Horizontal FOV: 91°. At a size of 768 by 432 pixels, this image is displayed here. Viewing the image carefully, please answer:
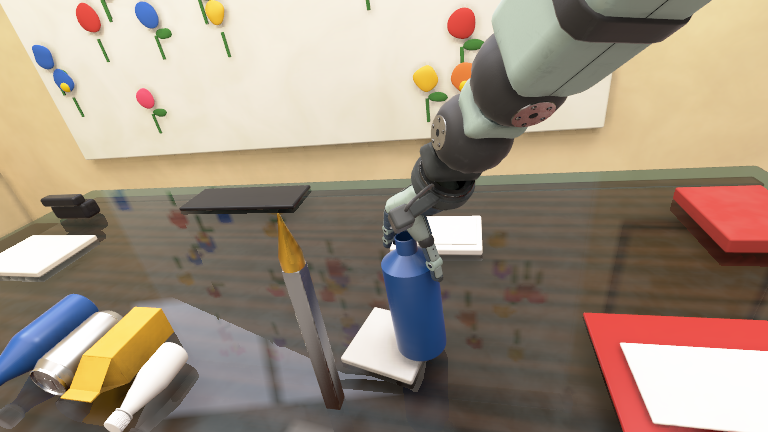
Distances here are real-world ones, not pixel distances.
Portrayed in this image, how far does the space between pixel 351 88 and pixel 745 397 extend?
5.489 feet

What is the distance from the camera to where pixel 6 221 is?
263.3cm

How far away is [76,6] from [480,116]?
2420mm

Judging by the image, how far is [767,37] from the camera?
55.64 inches

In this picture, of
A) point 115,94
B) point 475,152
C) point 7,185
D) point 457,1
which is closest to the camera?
point 475,152

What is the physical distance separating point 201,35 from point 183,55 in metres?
0.155

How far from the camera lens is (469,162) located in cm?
30.8

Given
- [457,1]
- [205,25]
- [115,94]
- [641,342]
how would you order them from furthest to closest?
[115,94]
[205,25]
[457,1]
[641,342]

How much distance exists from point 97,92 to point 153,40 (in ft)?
1.715

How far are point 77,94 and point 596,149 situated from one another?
2745mm

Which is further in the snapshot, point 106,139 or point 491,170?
point 106,139

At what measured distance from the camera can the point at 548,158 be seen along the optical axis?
5.913 ft

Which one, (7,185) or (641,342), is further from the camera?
(7,185)

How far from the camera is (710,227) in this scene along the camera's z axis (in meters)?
0.669

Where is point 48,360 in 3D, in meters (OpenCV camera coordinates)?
(-0.472, 0.203, 0.528)

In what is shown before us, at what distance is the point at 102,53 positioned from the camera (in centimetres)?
194.0

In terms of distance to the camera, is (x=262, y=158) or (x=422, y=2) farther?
(x=262, y=158)

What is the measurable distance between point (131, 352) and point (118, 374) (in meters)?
0.032

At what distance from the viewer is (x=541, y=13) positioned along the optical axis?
19.0cm

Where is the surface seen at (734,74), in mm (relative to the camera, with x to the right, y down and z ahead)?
(1393, -562, 1491)

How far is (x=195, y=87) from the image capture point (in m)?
1.931

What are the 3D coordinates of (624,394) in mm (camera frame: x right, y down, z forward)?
(280, 208, 437)

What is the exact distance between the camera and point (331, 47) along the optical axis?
1698mm
